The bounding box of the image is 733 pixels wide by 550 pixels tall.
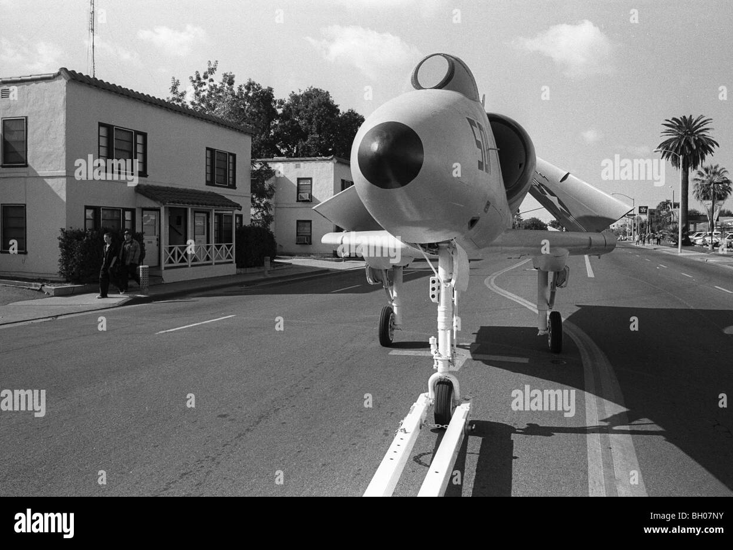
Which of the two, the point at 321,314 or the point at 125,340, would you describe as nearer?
the point at 125,340

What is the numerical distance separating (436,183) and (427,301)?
11.5 meters

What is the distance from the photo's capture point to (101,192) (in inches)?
799

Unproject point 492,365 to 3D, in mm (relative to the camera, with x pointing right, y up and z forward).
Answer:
(1819, -1307, 8571)

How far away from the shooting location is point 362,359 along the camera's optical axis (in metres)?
8.93

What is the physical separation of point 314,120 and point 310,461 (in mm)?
54942

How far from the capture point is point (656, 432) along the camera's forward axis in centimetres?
578

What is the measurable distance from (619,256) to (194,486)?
44.7 metres

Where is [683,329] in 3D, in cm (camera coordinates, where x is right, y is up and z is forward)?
(649, -111, 1218)

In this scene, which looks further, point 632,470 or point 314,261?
point 314,261

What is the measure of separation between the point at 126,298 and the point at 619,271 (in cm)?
2185

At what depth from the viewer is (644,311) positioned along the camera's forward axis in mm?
14684

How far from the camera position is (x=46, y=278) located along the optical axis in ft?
62.1

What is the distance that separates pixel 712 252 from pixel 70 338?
56161mm

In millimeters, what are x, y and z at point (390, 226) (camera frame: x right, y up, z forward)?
(194, 391, 4827)

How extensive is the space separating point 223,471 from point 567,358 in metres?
6.20

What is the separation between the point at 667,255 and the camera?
158 feet

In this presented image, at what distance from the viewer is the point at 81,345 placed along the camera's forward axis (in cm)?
1009

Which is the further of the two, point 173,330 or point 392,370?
point 173,330

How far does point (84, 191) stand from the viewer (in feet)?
64.1

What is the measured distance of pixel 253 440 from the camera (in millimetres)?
5465
